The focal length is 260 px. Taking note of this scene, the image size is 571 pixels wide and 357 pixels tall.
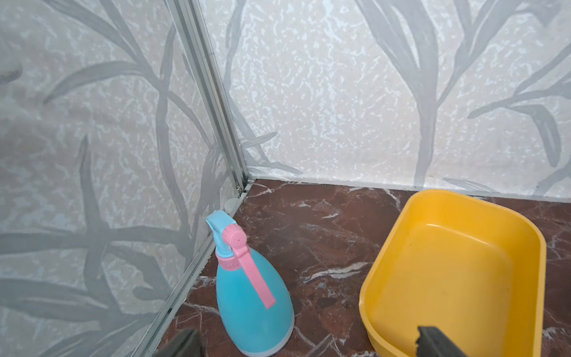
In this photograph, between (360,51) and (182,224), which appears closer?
(360,51)

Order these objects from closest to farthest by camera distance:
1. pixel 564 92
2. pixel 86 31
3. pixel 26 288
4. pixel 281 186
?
pixel 26 288, pixel 86 31, pixel 564 92, pixel 281 186

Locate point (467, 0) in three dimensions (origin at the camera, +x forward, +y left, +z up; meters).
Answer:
(0.343, -0.242, 0.220)

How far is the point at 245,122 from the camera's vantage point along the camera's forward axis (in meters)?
0.563

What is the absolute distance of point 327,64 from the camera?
0.445m

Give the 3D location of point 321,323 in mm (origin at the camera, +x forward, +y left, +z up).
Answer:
(334, -47, -176)

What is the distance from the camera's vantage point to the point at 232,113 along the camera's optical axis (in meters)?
0.560

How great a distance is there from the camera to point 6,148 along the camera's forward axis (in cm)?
27.5

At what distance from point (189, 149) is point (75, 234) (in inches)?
8.49

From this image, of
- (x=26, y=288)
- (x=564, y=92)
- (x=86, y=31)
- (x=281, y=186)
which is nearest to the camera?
(x=26, y=288)

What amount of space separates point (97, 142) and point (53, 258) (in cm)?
13.3

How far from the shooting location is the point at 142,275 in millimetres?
415

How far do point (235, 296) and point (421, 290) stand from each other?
0.245 m

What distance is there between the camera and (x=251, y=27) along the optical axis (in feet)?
1.483

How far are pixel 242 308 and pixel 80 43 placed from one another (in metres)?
0.334

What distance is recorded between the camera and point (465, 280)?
0.332 m

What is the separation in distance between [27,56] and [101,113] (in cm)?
7.9

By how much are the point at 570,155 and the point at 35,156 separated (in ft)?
2.398

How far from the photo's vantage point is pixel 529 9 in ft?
1.070

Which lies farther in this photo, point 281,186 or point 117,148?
point 281,186

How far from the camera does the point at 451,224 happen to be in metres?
0.391

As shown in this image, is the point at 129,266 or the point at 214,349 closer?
the point at 214,349

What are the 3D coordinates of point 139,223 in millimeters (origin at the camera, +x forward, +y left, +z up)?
(408, 214, -63)
